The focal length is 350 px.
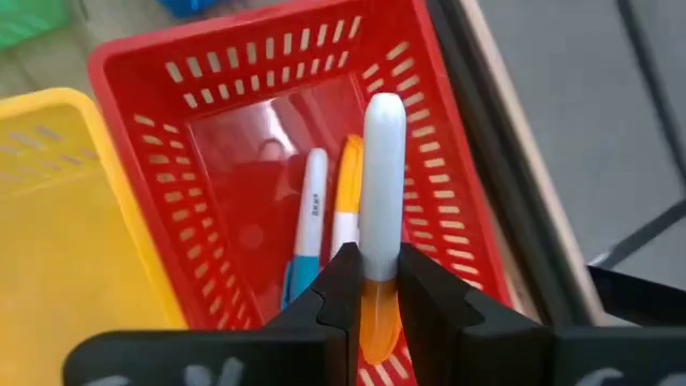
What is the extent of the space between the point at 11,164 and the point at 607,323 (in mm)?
313

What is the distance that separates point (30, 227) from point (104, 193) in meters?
0.03

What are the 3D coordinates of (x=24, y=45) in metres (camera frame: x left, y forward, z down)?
(0.132, 0.143, -0.062)

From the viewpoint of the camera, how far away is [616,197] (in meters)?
1.20

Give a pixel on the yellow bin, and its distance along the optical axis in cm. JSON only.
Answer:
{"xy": [64, 236], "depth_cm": 14.7}

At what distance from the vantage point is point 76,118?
107mm

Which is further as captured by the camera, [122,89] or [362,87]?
[362,87]

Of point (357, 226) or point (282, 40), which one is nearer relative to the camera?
point (282, 40)

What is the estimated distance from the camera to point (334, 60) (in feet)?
0.52

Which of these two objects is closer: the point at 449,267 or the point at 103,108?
the point at 103,108

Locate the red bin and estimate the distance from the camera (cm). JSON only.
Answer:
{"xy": [226, 75], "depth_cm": 13.7}

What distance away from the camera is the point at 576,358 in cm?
3.6

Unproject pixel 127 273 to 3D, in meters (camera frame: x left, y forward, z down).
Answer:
(0.096, 0.153, 0.035)

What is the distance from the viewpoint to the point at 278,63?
14.3 centimetres

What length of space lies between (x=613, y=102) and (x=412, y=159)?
4.639 feet

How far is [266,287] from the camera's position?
0.17 metres

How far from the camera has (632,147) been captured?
1.22 meters

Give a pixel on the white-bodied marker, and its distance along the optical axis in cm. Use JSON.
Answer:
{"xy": [381, 173], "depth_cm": 9.9}

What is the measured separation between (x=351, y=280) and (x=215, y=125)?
0.11m

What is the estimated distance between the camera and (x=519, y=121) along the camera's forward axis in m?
0.19
